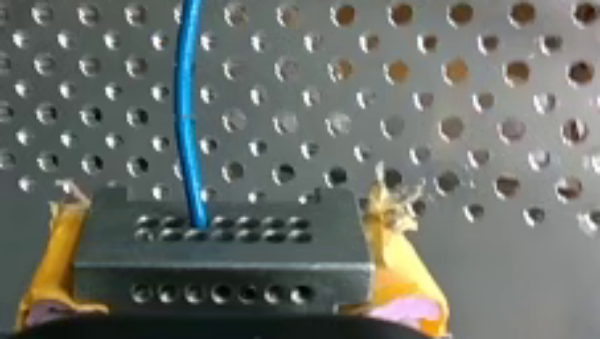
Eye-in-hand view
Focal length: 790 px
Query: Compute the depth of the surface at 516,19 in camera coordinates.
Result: ~28.9cm
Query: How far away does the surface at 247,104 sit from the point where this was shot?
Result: ~30.7cm
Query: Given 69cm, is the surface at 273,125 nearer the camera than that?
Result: yep
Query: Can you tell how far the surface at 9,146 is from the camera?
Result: ~32.7cm
